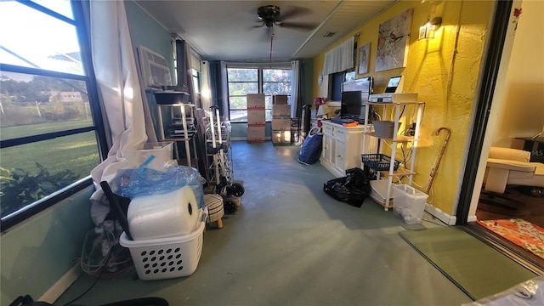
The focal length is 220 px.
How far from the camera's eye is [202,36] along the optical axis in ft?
12.8

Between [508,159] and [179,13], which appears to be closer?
[508,159]

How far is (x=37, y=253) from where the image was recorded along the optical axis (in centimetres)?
128

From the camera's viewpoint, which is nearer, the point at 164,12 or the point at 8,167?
the point at 8,167

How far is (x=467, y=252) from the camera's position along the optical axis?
1.73 metres

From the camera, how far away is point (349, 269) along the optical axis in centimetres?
158

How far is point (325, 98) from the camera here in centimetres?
519

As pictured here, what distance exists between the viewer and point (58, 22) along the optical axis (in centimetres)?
158

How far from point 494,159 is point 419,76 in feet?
3.75

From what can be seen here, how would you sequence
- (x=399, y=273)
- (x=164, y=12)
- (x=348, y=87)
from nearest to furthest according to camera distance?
(x=399, y=273), (x=164, y=12), (x=348, y=87)

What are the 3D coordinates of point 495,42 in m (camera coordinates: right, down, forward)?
(1.71, -0.85, 1.70)

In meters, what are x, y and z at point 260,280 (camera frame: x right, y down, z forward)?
(-0.08, 0.86, 1.51)

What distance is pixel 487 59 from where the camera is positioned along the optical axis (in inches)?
69.0

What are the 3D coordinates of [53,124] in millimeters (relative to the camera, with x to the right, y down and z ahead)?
(-1525, -199, 1551)

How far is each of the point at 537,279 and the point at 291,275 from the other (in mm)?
1205

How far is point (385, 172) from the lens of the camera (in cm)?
239

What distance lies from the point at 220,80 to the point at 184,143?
383 cm

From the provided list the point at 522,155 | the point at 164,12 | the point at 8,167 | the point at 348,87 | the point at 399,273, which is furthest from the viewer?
the point at 348,87

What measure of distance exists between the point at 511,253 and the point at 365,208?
3.63 ft

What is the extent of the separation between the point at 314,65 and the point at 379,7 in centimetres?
350

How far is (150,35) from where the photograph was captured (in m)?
2.86

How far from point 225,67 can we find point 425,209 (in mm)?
5602

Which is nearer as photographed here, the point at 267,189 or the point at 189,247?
the point at 189,247
